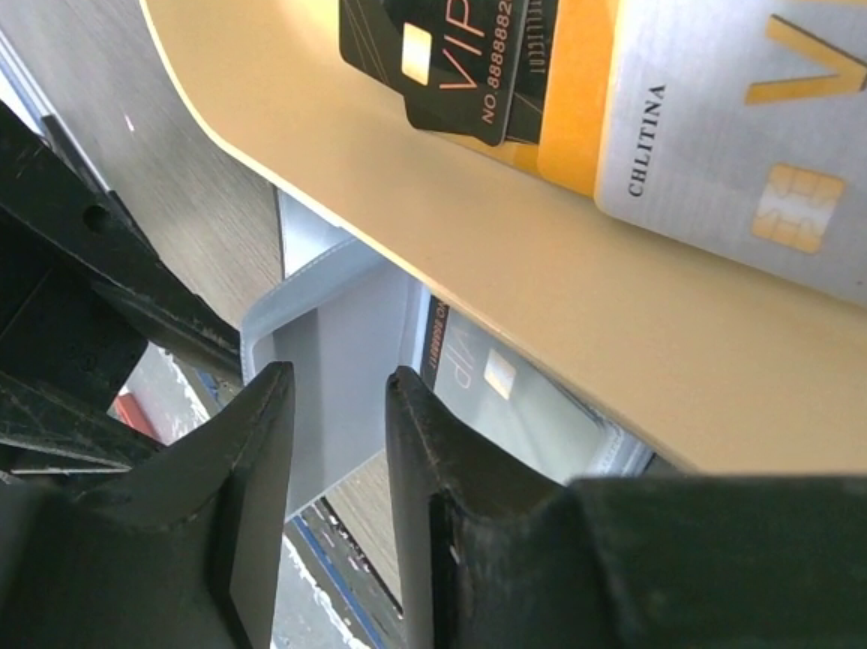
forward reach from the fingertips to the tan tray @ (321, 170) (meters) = 0.024
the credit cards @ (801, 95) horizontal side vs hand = right
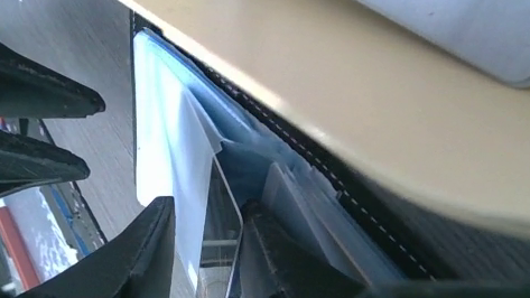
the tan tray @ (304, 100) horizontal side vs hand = right
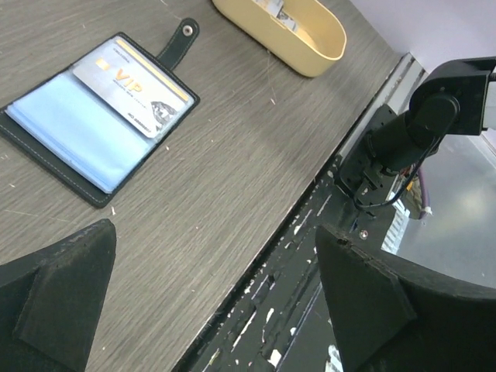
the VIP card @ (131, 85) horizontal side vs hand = left
